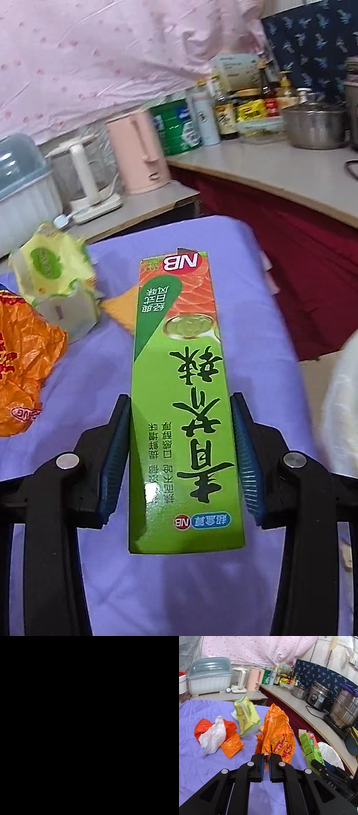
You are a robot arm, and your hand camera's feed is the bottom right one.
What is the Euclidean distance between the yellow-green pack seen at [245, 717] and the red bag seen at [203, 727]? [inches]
6.2 inches
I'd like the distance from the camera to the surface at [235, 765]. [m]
0.228 metres
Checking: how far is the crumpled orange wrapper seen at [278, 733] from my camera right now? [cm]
12.7 centimetres
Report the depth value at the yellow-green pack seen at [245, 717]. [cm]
28.3 centimetres
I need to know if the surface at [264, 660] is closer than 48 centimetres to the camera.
No
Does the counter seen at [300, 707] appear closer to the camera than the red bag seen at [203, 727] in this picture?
No
